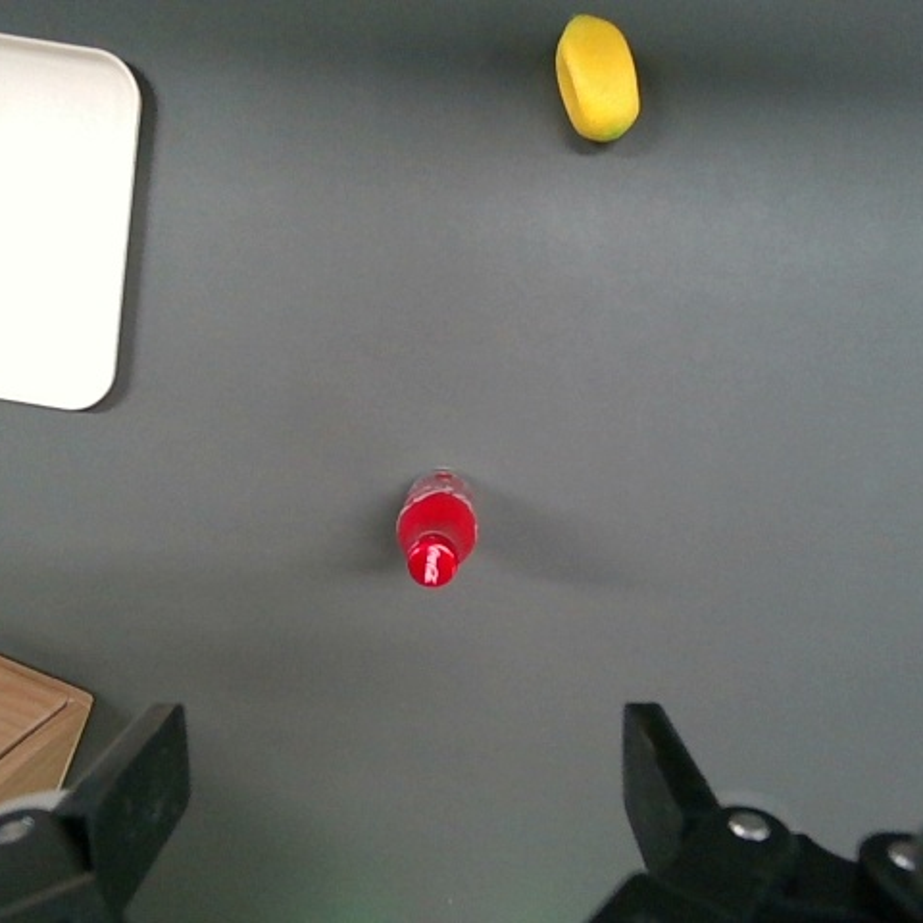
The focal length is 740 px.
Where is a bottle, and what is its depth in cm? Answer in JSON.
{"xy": [437, 523], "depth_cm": 43.6}
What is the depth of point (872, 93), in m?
0.538
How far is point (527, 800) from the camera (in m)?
0.616
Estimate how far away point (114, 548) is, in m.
0.591
